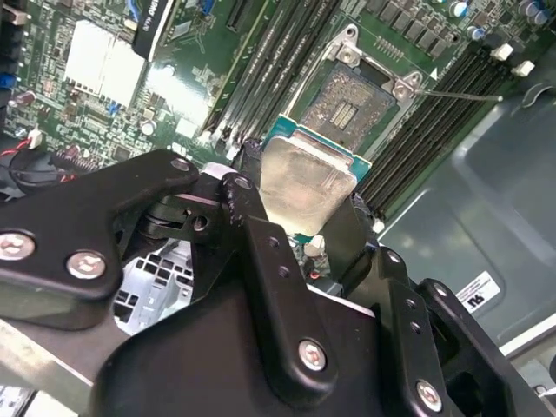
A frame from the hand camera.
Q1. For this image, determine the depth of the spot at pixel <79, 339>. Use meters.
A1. It's roughly 0.058 meters from the lens.

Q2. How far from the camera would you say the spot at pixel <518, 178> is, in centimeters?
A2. I'd estimate 20.9 centimeters.

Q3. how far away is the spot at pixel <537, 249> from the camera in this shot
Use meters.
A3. It's 0.179 meters away.

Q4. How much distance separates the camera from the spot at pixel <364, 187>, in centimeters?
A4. It's 28.3 centimeters away.

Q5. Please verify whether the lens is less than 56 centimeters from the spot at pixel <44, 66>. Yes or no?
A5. yes

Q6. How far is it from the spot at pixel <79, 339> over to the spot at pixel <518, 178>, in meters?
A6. About 0.240 meters, straight-line.

